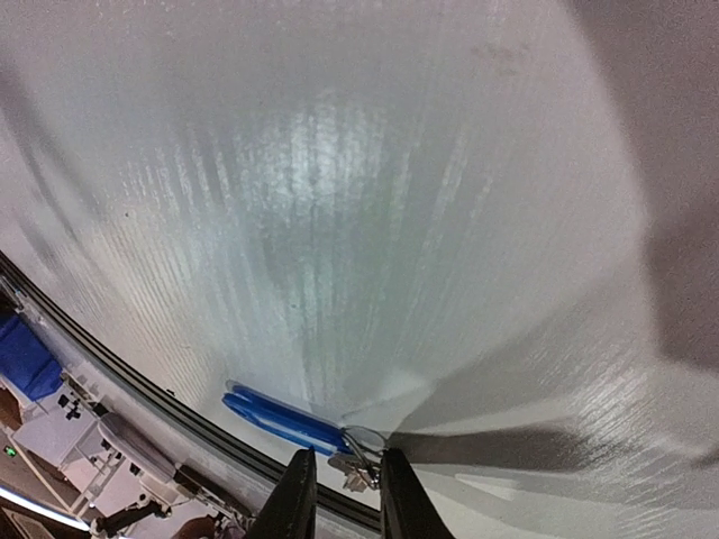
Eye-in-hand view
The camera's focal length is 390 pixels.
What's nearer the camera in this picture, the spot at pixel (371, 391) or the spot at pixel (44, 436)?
The spot at pixel (371, 391) is nearer the lens.
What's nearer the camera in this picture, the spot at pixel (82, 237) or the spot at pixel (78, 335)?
The spot at pixel (82, 237) is nearer the lens.
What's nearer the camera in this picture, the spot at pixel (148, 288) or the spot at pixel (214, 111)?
The spot at pixel (214, 111) is nearer the lens.
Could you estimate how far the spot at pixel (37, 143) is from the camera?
About 7.6cm from the camera.
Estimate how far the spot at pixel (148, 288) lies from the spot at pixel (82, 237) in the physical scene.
Roughly 3.3cm.
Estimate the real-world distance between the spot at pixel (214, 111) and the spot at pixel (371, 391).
That's roughly 5.7cm.
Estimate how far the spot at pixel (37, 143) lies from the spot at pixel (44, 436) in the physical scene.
I get 490.1cm.
